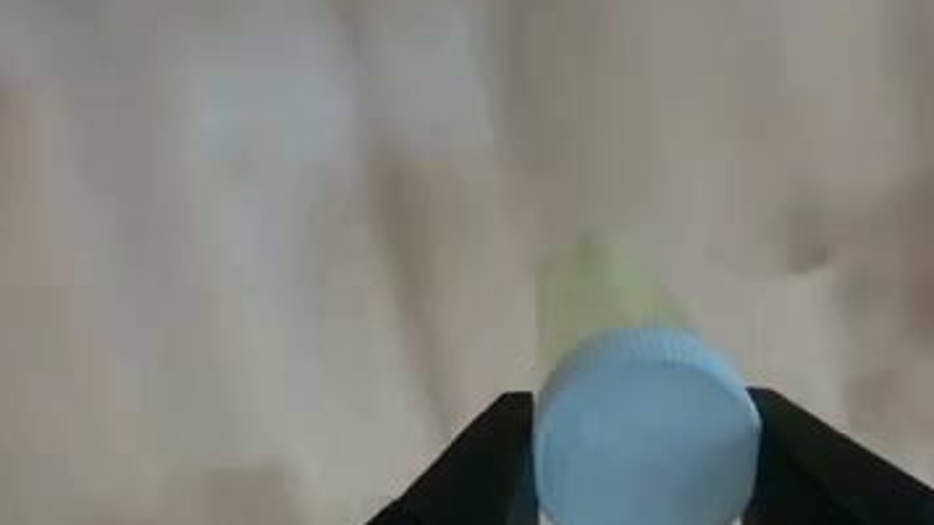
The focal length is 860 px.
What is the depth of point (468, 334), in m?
0.252
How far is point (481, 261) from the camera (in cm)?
24.8
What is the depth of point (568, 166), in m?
0.245
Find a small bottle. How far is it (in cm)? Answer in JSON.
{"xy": [649, 426], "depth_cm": 9.3}
